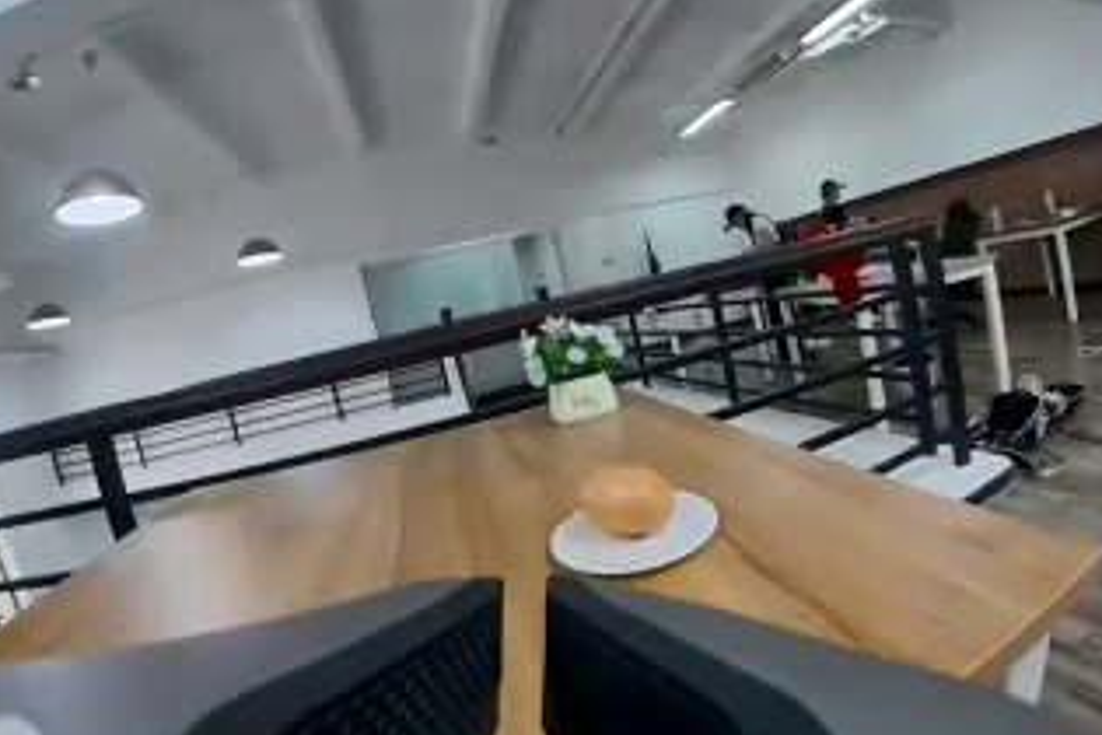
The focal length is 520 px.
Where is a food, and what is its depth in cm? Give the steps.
Location: (624, 498)
Edges: (582, 502), (673, 502)
Span in the image = 673 - 582 = 91 px
Physical span: about 8.0 cm
Distance from the camera = focal length * physical span / span in the image = 520 * 8.0 / 91 = 45.7 cm
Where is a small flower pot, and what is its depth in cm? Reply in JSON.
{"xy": [575, 400], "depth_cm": 92.3}
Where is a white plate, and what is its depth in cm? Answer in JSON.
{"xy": [582, 551], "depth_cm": 43.9}
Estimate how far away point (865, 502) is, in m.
0.396
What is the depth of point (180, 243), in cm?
572.8
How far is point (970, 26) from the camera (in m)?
3.295
